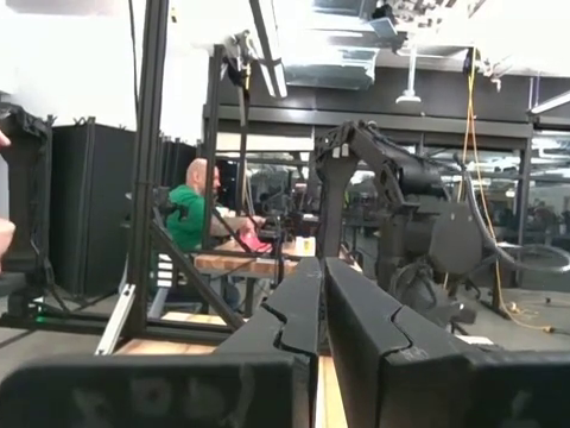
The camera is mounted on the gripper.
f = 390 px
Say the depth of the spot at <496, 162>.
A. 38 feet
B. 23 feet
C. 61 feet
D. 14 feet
D. 14 feet
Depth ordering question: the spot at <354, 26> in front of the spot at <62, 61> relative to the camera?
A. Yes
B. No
A. Yes
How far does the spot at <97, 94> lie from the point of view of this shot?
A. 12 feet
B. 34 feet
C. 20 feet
A. 12 feet
